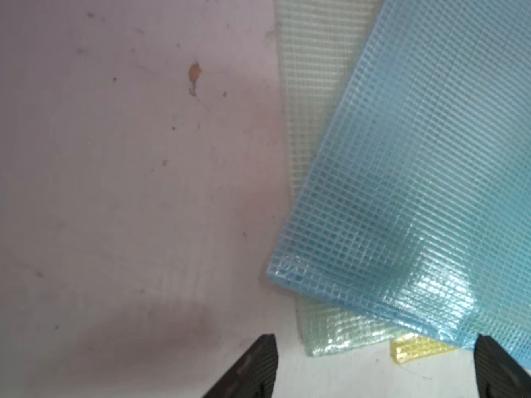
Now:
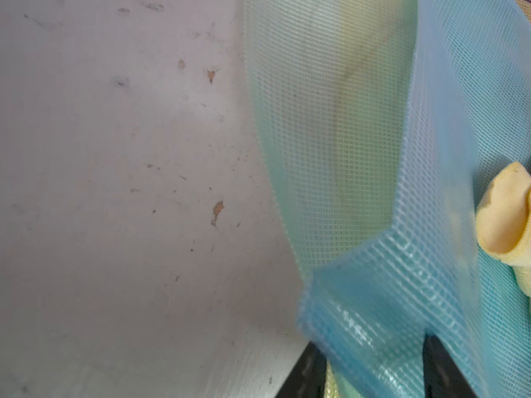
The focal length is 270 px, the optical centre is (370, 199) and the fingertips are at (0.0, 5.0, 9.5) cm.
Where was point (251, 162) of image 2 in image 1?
[226, 2]
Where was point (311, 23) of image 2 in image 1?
out of view
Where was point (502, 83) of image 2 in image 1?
out of view
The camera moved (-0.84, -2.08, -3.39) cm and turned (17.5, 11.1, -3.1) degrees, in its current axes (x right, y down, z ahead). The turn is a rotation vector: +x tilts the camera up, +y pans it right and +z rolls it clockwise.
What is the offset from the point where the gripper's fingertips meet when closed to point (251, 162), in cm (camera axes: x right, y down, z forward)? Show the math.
Match in image 1: (226, 2)
Lens distortion: small
Corrected for the turn = (226, 2) rotated by (-17.5, -11.1, 3.1) degrees = (191, 86)
Shift in y = 86 − 162 = -76 px
Pixels from centre = 86 − 199 = -113 px
Depth = (focal length × move down − pixels from centre × move ahead) ÷ shift = (270 × (-2.08) − (-113) × (-3.39)) ÷ (-76) = (-561.6 − 383.07) ÷ (-76) = -944.67 ÷ (-76) = 12.4 cm
Right of the camera = (x − centre x) × depth ÷ focal length = (251 − 370) × 12.4 ÷ 270 = -5.5 cm
Down from the camera = (y − centre y) × depth ÷ focal length = (162 − 199) × 12.4 ÷ 270 = -1.7 cm
From the fingertips = (right, down, depth) − fingertips = (-5.5, -1.7, 12.4) − (0.0, 5.0, 9.5) = (-5.5, -6.7, 2.9) cm
Between the fingers? no
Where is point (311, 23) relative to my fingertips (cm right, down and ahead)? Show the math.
Match in image 1: out of view, so can't triangulate
Estimated depth ≈ 15.2 cm
Right of the camera ≈ -3.3 cm
Down from the camera ≈ -9.2 cm
From the fingertips = (right, down, depth) − fingertips = (-3.3, -9.2, 15.2) − (0.0, 5.0, 9.5) = (-3.3, -14.2, 5.7) cm
Between the fingers? no
